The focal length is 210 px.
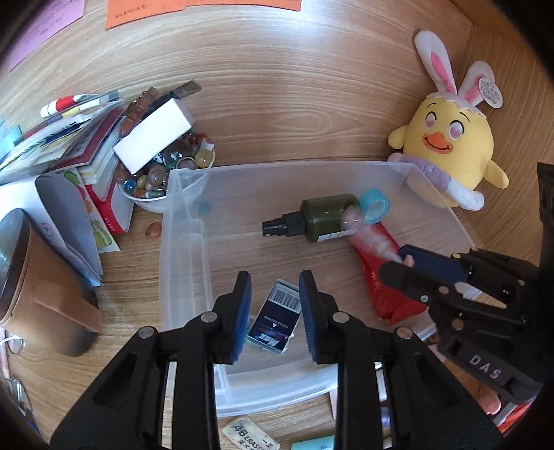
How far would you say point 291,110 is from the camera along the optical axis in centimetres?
24.6

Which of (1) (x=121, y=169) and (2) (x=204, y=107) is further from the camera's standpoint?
(2) (x=204, y=107)

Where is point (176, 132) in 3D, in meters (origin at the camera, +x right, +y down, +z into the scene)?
(-0.087, -0.080, 0.159)

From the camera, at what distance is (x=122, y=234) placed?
19.6cm

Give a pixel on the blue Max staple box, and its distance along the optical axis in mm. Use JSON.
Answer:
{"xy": [276, 324], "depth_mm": 138}

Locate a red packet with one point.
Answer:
[384, 287]

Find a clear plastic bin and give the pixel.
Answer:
(186, 243)

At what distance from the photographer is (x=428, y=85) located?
9.21 inches

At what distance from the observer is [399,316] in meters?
0.150

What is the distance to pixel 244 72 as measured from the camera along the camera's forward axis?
7.61 inches

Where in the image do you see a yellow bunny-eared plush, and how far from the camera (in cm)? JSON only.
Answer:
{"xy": [446, 148], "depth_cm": 20.3}

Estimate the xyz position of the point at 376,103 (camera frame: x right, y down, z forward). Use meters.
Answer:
(0.150, -0.184, 0.260)

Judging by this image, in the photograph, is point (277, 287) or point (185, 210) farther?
point (185, 210)

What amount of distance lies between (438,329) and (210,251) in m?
0.193

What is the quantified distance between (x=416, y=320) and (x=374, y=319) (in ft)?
0.152

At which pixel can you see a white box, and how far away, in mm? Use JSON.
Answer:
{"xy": [154, 135], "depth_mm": 152}

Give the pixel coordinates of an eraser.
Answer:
(249, 435)

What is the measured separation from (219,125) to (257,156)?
0.072 m

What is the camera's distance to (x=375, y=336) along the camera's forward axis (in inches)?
2.67

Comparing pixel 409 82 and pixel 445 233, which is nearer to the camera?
pixel 445 233

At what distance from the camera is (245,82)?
203mm

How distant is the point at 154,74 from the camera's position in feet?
0.523

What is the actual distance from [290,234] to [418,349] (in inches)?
5.90
